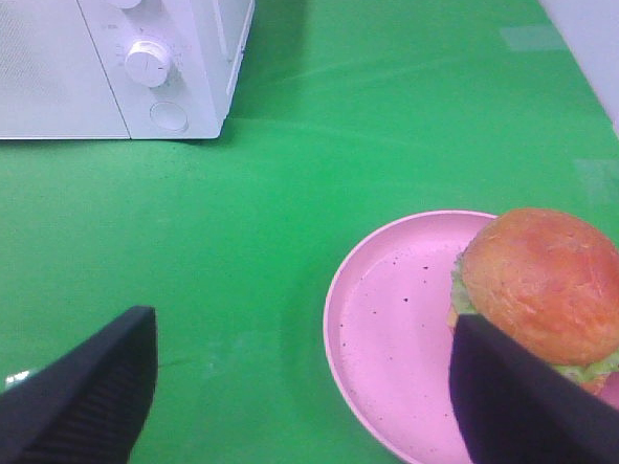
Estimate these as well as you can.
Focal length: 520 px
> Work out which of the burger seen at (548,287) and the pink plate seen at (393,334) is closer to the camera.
burger
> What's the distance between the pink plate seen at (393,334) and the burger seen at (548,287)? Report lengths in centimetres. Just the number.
11.8
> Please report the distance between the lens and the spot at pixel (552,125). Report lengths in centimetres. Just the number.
53.1
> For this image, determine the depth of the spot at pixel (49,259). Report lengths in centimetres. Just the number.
45.3
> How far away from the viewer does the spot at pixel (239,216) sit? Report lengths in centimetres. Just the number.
47.3
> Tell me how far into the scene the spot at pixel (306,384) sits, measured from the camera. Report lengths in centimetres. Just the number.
37.1
